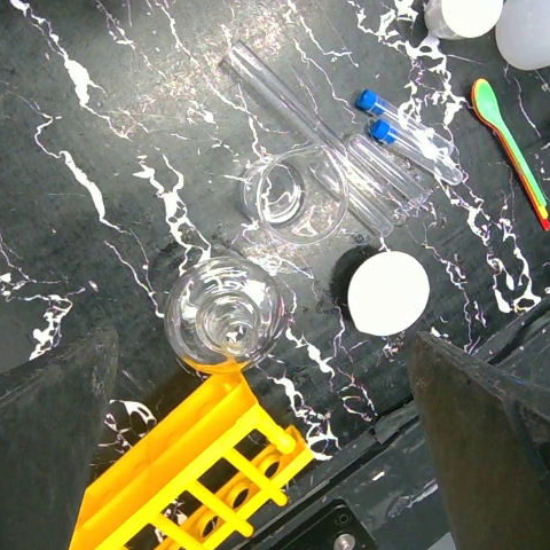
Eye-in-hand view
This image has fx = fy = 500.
Question: In the left-right direction, how far is the blue cap seen at (379, 131) from the fingers? Answer in a sentence.
Answer: Compared with the fingertips, the blue cap seen at (379, 131) sits off to the side by 8.3 centimetres right.

Question: Lateral offset direction of the white lid seen at (390, 281) relative to the TCP: left or right? Answer in a sentence.
Answer: The white lid seen at (390, 281) lies to the gripper's right.

Question: Along the viewing direction, how far away is the blue cap seen at (379, 131)? Answer in a sentence.
Answer: From where the picture was taken, the blue cap seen at (379, 131) is about 35.9 centimetres away.

Question: How much more forward travel do the fingers need to be level with the white lid seen at (390, 281)? Answer in a sentence.
Answer: Measured along the approach axis, the fingertips are short of the white lid seen at (390, 281) by 15.5 centimetres.

